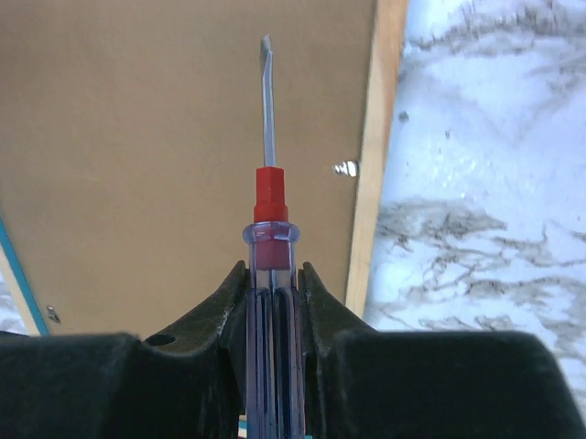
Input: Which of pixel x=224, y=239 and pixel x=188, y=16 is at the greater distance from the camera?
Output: Pixel x=224, y=239
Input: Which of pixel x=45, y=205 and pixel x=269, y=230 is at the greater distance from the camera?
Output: Pixel x=45, y=205
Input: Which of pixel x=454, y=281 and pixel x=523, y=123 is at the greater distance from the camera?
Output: Pixel x=454, y=281
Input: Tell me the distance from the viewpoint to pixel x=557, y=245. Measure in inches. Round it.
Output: 9 inches
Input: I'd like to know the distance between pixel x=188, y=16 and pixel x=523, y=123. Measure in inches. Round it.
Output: 8 inches
